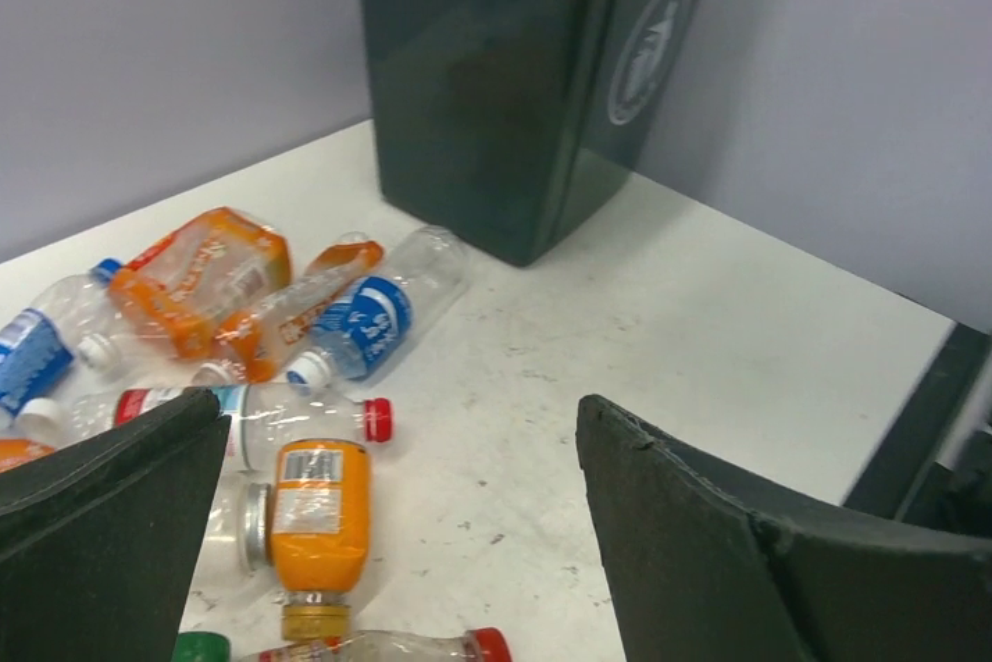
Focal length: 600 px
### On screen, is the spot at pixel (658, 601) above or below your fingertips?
below

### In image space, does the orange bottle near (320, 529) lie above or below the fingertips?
below

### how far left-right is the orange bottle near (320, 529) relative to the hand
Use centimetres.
left: 5.4 centimeters

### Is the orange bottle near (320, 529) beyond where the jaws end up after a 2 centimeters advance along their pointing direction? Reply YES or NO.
YES

